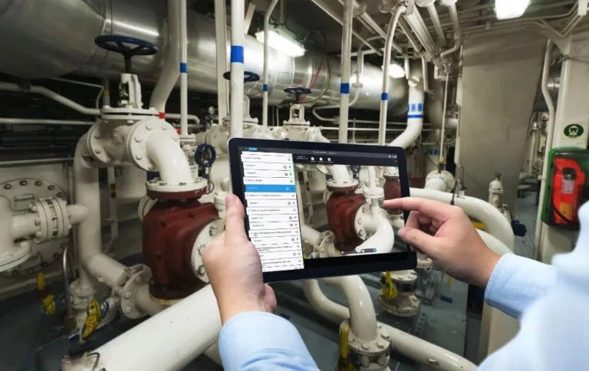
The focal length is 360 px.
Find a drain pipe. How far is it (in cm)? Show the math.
Pixel: (386, 74)
Endpoints: (380, 145), (399, 5)
Size in the image = √((399 − 380)² + (145 − 5)²) = 141 px
Actual size ≈ 98.9 cm
Distance = focal length × actual size / size in the image = 360 × 98.9 / 141 = 252.5 cm
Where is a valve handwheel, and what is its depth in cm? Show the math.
Pixel: (126, 47)
Endpoints: (94, 40), (156, 52)
Size in the image = √((156 − 94)² + (52 − 40)²) = 63 px
Actual size ≈ 29.9 cm
Distance = focal length × actual size / size in the image = 360 × 29.9 / 63 = 170.9 cm
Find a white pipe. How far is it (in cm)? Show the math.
Pixel: (546, 146)
Endpoints: (537, 258), (551, 41)
Size in the image = √((551 − 537)² + (258 − 41)²) = 217 px
Actual size ≈ 178.5 cm
Distance = focal length × actual size / size in the image = 360 × 178.5 / 217 = 296.1 cm
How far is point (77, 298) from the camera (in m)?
2.187
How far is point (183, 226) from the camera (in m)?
1.732
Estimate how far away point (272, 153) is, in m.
1.030
